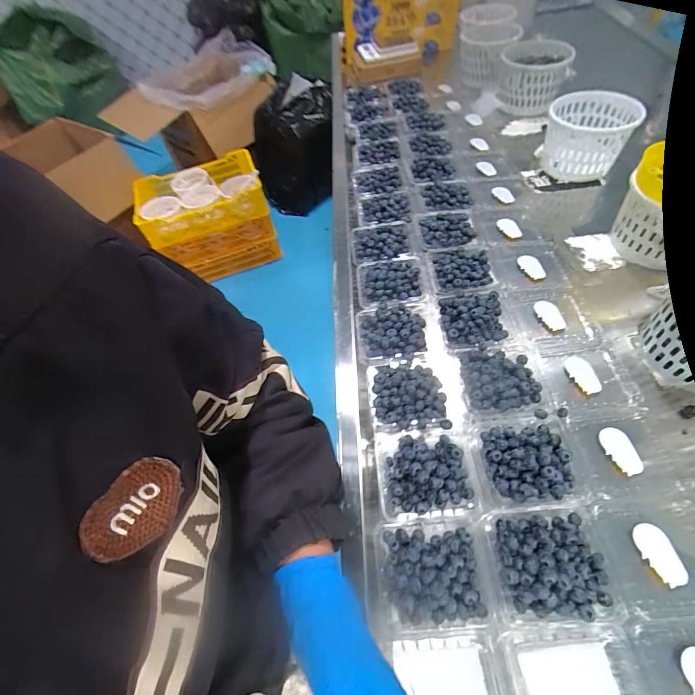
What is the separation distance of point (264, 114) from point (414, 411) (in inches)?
83.58

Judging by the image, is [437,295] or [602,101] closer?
[437,295]

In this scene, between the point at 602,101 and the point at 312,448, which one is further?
the point at 602,101

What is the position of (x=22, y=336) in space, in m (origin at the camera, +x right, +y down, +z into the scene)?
(-0.109, -0.004, 0.121)

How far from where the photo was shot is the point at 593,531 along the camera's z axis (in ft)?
1.458

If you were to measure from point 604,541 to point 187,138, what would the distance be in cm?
265.0

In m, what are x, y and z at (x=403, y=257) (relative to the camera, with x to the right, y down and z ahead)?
(0.114, -0.182, 0.729)

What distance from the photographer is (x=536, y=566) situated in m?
0.392

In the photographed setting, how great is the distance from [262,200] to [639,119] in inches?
57.41

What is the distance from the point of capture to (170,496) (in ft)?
0.537

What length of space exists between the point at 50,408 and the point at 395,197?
838 millimetres

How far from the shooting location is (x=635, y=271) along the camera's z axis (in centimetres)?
68.4

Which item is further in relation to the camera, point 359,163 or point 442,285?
point 359,163

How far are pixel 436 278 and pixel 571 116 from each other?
0.638 m

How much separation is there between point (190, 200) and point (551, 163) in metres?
1.773

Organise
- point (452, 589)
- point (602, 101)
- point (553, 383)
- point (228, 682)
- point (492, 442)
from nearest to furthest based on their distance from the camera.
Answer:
point (228, 682)
point (452, 589)
point (492, 442)
point (553, 383)
point (602, 101)

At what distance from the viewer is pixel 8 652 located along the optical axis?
0.346 feet

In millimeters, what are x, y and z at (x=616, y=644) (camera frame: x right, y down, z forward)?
(281, 311, 378)

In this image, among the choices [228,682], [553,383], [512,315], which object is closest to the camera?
[228,682]

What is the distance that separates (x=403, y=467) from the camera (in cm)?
47.5

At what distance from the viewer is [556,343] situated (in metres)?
0.603

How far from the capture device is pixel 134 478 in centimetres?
15.1

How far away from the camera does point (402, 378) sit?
1.833 ft
